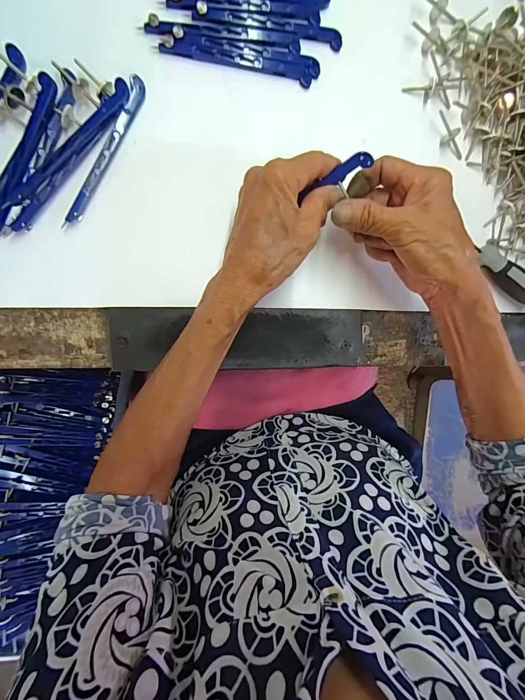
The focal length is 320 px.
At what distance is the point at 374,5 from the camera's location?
0.27m

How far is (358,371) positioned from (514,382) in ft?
0.56

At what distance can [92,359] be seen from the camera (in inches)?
10.55

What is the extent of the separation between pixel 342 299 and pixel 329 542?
0.19 metres

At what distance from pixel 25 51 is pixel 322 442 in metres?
0.38

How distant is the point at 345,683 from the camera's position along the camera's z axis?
14.5cm

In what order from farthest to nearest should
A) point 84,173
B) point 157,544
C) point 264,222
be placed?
point 84,173, point 157,544, point 264,222

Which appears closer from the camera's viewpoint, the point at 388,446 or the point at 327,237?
the point at 327,237

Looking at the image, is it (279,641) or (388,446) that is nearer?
(279,641)

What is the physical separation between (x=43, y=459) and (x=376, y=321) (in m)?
0.39

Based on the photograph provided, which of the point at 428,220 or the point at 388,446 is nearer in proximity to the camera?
the point at 428,220

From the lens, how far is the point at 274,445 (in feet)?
1.00

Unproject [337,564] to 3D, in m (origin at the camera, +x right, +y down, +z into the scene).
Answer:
(0.045, 0.129, 0.195)

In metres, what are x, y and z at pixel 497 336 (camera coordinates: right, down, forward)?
(0.174, -0.010, 0.240)

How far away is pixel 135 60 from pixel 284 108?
119 mm

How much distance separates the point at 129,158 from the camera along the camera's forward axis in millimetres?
256

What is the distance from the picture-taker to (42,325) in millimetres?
259

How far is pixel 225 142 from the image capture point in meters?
0.27

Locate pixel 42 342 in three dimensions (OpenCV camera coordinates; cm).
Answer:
(-17.7, -0.6, 26.0)

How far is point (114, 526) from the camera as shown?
213 millimetres

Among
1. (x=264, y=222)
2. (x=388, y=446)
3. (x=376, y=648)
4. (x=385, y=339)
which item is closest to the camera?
(x=376, y=648)

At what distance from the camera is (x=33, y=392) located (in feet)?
1.16

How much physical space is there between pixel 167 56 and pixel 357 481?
1.191 ft
